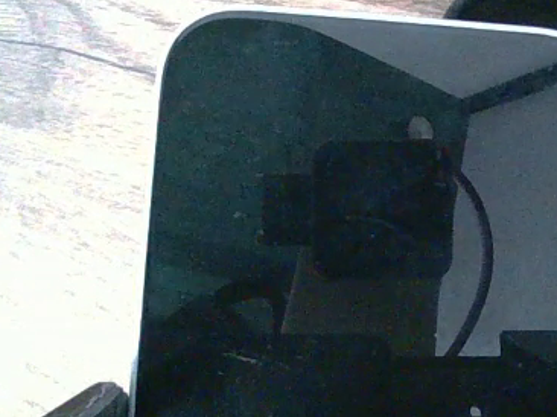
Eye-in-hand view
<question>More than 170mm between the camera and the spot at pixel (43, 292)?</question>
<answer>Yes</answer>
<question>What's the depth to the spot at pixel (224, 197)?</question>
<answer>Approx. 92mm</answer>
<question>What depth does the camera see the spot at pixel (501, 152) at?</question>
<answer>Approx. 88mm</answer>
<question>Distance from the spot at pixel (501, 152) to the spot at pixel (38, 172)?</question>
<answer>Approx. 213mm</answer>
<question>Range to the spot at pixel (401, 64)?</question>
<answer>Approx. 91mm</answer>
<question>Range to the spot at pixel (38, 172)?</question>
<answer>Approx. 255mm</answer>
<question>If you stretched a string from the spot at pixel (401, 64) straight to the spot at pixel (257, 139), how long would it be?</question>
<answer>Approx. 25mm</answer>
